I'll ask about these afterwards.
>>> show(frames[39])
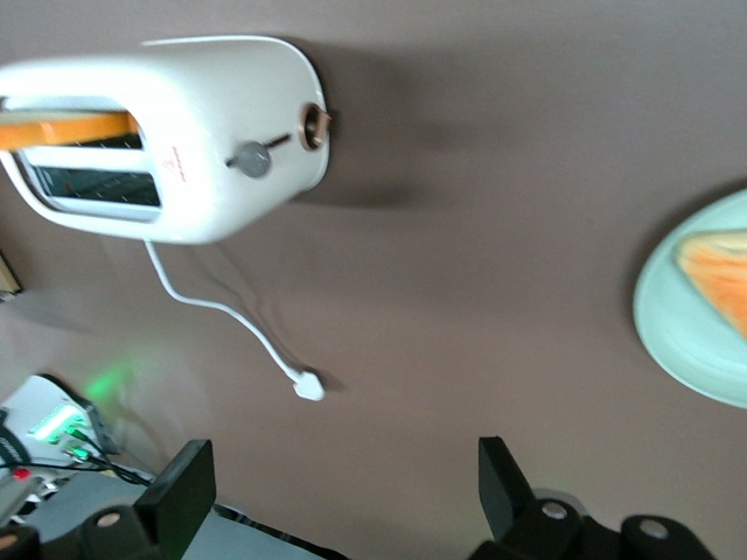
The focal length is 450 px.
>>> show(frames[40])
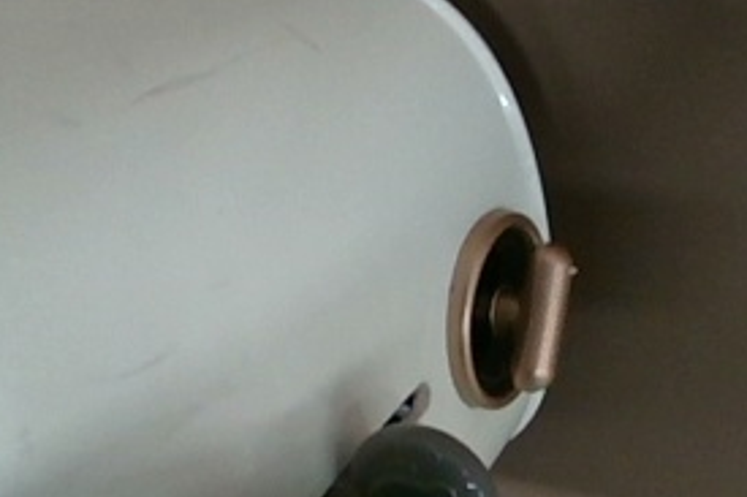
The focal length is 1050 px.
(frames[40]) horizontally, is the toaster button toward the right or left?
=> right
